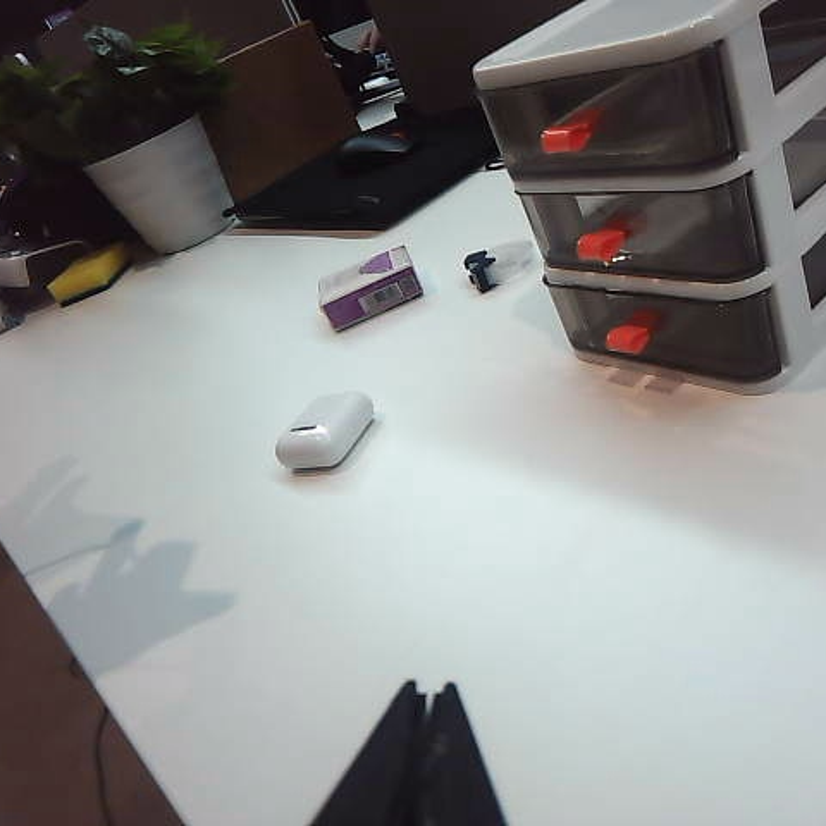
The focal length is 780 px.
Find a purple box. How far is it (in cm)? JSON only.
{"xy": [355, 293], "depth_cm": 57.5}
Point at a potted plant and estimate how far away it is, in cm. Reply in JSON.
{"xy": [119, 119], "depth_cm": 92.2}
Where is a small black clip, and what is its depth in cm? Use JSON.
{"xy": [479, 262], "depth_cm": 55.7}
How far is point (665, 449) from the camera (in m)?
0.340
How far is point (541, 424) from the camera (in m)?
0.391
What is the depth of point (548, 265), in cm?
39.9
